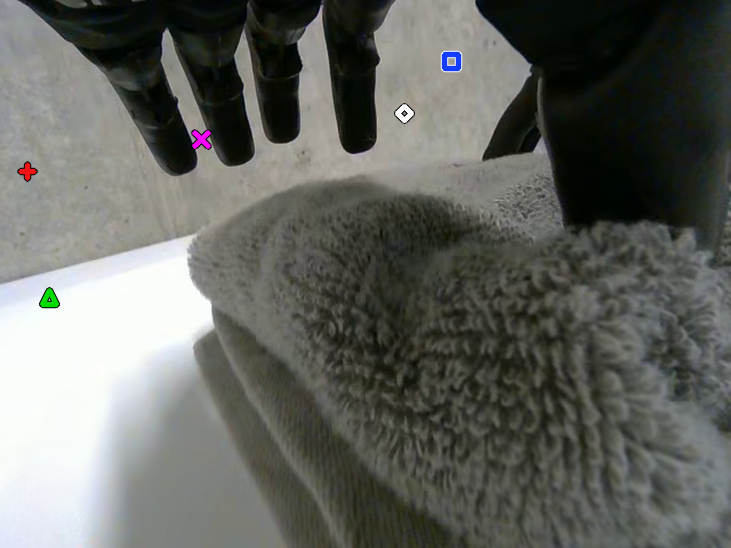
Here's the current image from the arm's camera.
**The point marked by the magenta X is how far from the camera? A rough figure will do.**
24 inches

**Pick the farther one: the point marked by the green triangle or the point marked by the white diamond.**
The point marked by the white diamond

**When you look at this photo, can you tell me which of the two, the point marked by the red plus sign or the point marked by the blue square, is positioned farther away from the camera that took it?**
The point marked by the blue square

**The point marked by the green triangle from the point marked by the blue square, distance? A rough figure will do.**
28 inches

